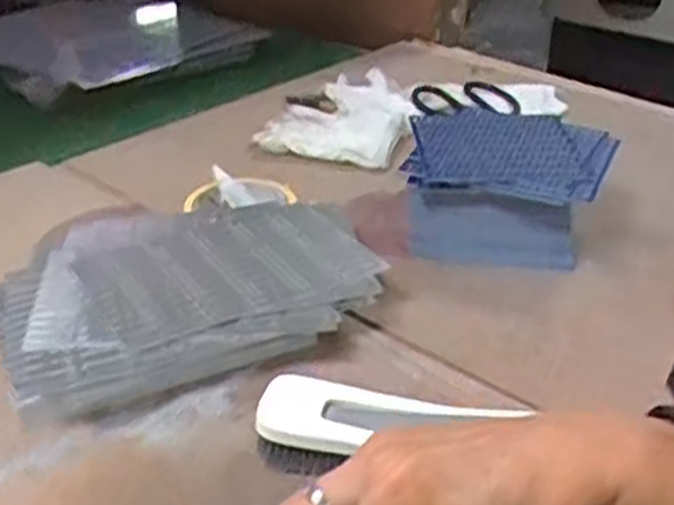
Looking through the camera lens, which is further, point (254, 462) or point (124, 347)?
point (124, 347)

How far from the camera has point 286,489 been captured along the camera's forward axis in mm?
466

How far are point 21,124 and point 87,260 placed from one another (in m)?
0.500

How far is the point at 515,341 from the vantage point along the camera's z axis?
0.591 meters

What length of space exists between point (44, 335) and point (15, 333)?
1.05 inches

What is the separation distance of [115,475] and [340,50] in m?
0.932

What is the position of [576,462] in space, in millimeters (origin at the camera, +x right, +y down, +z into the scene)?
(87, 77, 319)

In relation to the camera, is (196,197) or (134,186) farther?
(134,186)

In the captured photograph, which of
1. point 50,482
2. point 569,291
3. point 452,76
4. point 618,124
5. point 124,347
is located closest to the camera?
point 50,482

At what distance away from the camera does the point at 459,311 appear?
621 millimetres

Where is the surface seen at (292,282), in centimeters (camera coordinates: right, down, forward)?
(-3.1, 2.0, 59.3)

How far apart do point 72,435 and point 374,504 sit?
264 mm

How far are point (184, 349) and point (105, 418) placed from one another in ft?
0.203

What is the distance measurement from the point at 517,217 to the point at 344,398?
23.7 centimetres

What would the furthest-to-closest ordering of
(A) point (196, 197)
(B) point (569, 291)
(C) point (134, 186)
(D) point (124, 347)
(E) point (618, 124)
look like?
(E) point (618, 124) > (C) point (134, 186) > (A) point (196, 197) > (B) point (569, 291) > (D) point (124, 347)

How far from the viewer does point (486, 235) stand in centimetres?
67.3

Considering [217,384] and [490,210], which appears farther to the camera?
[490,210]

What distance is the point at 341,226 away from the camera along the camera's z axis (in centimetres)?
64.8

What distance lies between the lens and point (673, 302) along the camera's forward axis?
2.110 ft

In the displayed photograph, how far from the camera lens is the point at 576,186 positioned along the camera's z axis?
0.639 m

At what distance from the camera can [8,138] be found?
103.4cm

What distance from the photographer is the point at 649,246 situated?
68.7 cm

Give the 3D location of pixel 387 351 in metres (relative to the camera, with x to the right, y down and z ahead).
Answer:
(0.033, 0.066, 0.580)
